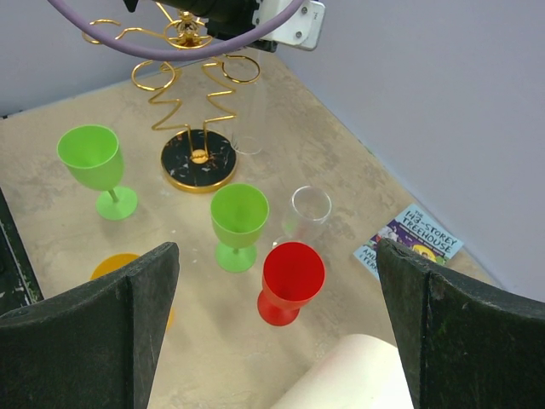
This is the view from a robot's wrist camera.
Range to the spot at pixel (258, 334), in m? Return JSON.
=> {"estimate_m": 0.550}
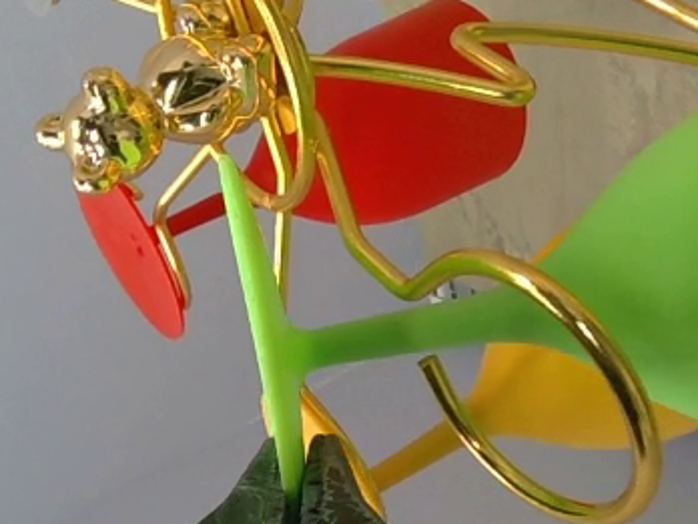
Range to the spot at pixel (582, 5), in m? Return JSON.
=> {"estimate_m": 0.464}
